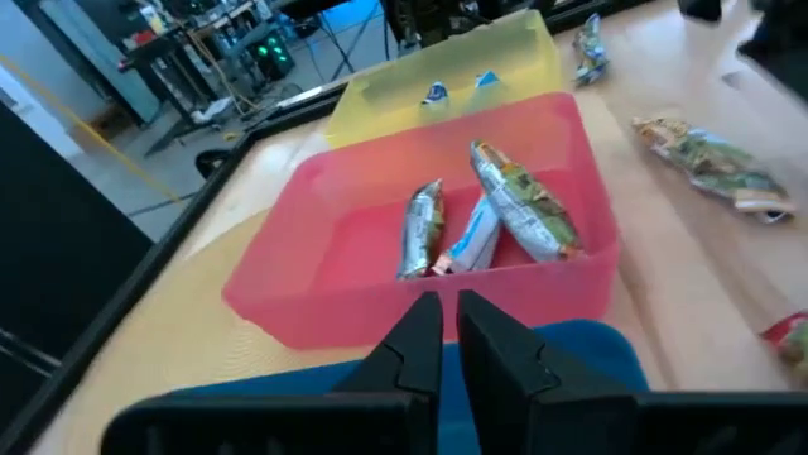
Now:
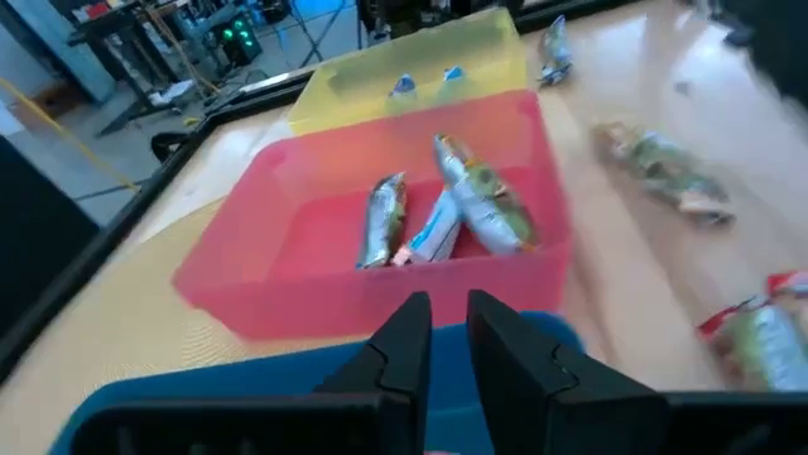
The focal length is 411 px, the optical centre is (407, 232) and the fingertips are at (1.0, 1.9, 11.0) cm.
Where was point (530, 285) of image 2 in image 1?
[575, 292]
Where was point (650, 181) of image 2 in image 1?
[700, 180]
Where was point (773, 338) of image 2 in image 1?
out of view
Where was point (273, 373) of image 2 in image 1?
[321, 385]
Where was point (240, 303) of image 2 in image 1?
[287, 315]
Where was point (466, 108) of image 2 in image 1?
[500, 113]
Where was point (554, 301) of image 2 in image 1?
[601, 309]
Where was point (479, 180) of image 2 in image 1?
[516, 185]
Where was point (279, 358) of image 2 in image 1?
[327, 370]
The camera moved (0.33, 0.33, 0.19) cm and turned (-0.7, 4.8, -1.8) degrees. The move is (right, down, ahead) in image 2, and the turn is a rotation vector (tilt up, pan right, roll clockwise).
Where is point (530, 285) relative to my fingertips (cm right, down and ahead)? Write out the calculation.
In image 1: (575, 292)
Lens distortion: small
With the camera's turn undone = (575, 292) rotated by (0.7, -4.8, 1.8) degrees = (534, 290)
Disparity in y = 290 - 285 = 5 px, too small to triangulate
Depth ~ 22.5 cm
Right of the camera = (x - centre x) * depth / focal length = (530 - 407) * 22.5 / 411 = 6.7 cm
Down from the camera = (y - centre y) * depth / focal length = (285 - 232) * 22.5 / 411 = 2.9 cm
From the fingertips = (right, down, depth) - fingertips = (6.7, 2.9, 22.5) - (1.0, 1.9, 11.0) = (5.7, 1.0, 11.5) cm
If I closed now, would that point be between the fingertips? no
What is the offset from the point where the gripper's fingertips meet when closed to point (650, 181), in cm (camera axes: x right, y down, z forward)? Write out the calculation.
In image 1: (700, 180)
Lens distortion: small
With the camera's turn undone = (700, 180) rotated by (0.7, -4.8, 1.8) degrees = (653, 186)
Disparity in y = 186 - 181 = 5 px, too small to triangulate
Depth ~ 28.9 cm
Right of the camera ~ 17.3 cm
Down from the camera ~ -3.6 cm
From the fingertips = (right, down, depth) - fingertips = (17.3, -3.6, 28.9) - (1.0, 1.9, 11.0) = (16.3, -5.5, 17.9) cm
If I closed now, would that point be between the fingertips? no
